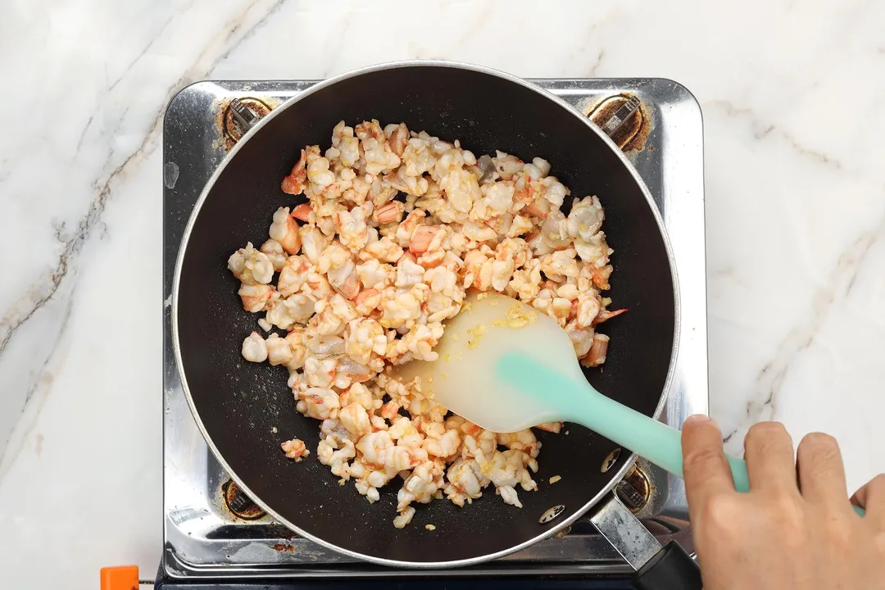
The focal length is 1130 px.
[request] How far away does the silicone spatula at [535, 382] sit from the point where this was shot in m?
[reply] 0.562
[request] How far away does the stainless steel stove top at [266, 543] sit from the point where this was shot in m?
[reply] 0.614
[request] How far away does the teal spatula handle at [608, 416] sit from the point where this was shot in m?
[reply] 0.536
